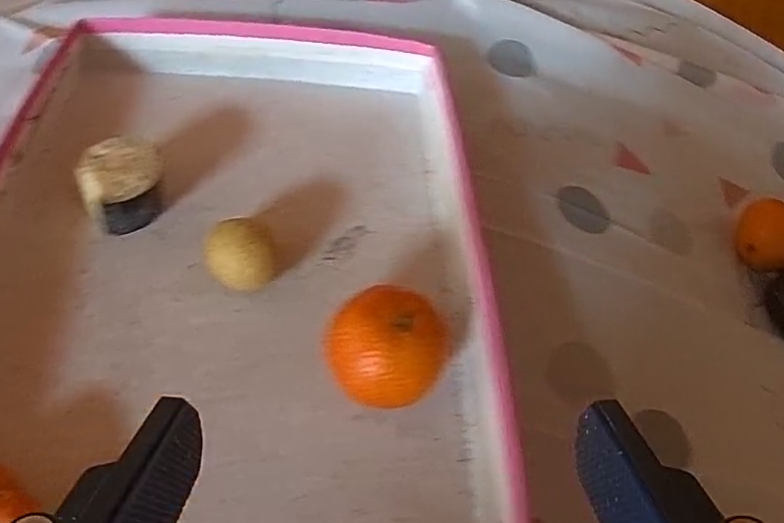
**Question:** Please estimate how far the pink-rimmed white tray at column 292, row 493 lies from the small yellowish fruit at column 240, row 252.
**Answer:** 8.1cm or so.

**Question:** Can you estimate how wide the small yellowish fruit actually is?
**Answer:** I'd estimate 2.5cm.

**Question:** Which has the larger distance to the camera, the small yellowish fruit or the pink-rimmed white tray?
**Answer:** The small yellowish fruit, I'd say.

